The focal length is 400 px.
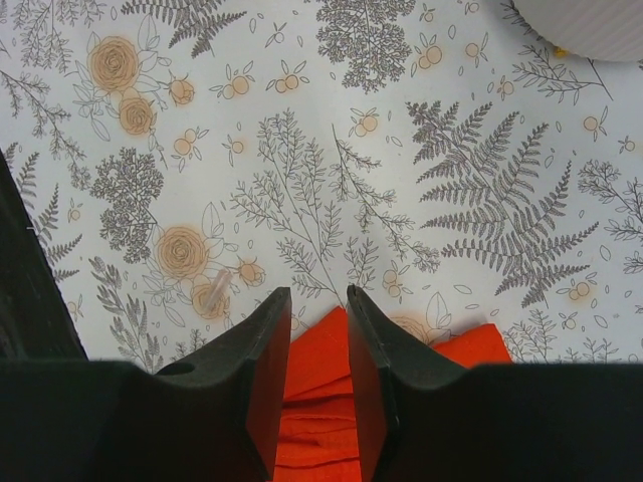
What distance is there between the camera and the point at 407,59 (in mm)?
260

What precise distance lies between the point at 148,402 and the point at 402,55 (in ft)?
0.895

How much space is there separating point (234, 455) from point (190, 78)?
0.910ft

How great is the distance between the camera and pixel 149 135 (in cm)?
28.9

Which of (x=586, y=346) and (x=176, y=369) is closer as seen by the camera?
(x=176, y=369)

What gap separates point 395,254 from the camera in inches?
10.70

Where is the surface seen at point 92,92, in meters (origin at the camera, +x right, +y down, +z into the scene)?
(-0.171, -0.114, 0.292)

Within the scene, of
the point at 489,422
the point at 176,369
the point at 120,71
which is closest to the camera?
the point at 489,422

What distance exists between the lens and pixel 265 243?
284 millimetres

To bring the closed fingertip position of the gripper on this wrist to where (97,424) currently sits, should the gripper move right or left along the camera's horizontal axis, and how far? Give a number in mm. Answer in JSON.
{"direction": "left", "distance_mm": 16}

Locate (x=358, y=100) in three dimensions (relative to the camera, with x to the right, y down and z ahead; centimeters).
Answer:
(2.5, -9.8, 26.7)

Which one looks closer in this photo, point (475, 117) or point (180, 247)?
point (475, 117)

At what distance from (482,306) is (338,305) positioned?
99 mm

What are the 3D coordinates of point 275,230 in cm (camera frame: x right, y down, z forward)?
(-3.3, -1.1, 28.2)

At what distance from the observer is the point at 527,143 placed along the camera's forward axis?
0.834 ft

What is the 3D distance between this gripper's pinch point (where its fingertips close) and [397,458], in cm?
8.9

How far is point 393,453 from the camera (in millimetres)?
63

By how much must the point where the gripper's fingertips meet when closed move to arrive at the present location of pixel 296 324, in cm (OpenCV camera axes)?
(-1.7, 3.8, 13.6)

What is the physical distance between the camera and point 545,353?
0.865 feet

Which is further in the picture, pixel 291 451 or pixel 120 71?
pixel 120 71

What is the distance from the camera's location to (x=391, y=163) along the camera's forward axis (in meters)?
0.267

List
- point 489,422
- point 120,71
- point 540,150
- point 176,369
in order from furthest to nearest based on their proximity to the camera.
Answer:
point 120,71
point 540,150
point 176,369
point 489,422

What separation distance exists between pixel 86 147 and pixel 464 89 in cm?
27.6

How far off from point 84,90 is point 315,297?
232mm

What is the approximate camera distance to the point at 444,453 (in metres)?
0.042

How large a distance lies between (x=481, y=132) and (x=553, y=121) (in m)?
0.044

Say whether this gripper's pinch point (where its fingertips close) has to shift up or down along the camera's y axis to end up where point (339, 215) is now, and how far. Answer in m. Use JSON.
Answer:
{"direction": "up", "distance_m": 0.040}
